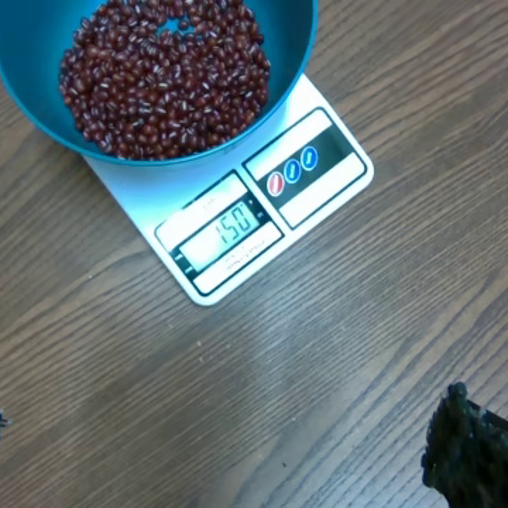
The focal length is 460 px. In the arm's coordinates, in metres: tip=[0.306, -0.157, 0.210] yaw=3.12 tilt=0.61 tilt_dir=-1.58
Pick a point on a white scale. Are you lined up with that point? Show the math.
White scale: at (223, 209)
Where the gripper would land, going straight down: (220, 353)
Offset right in the image ≈ 0.001 m
Offset up in the image ≈ 0.094 m
Image right, in the arm's axes = (cos(yaw), sin(yaw)) = (cos(3.12), sin(3.12)) = (-1.000, 0.022)
Image up, in the arm's axes = (-sin(yaw), cos(yaw)) = (-0.022, -1.000)
Move = offset right × image right + offset up × image up = 0.001 × (-1.000, 0.022) + 0.094 × (-0.022, -1.000) = (-0.003, -0.094) m
Target = tip + move = (0.306, -0.157) + (-0.003, -0.094) = (0.303, -0.251) m
Length of the move = √((-0.003)² + (-0.094)²) = 0.094 m
Lined up (within 0.02 m)? 0.094 ≥ 0.02, so no
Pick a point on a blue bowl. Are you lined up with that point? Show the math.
Blue bowl: at (31, 26)
Where the gripper would land, going straight down: (220, 353)
Offset right in the image ≈ -0.108 m
Offset up in the image ≈ 0.185 m
Image right, in the arm's axes = (cos(yaw), sin(yaw)) = (cos(3.12), sin(3.12)) = (-1.000, 0.022)
Image up, in the arm's axes = (-sin(yaw), cos(yaw)) = (-0.022, -1.000)
Move = offset right × image right + offset up × image up = -0.108 × (-1.000, 0.022) + 0.185 × (-0.022, -1.000) = (0.104, -0.187) m
Target = tip + move = (0.306, -0.157) + (0.104, -0.187) = (0.410, -0.344) m
Length of the move = √(0.104² + (-0.187)²) = 0.214 m
Lined up (within 0.02 m)? 0.214 ≥ 0.02, so no
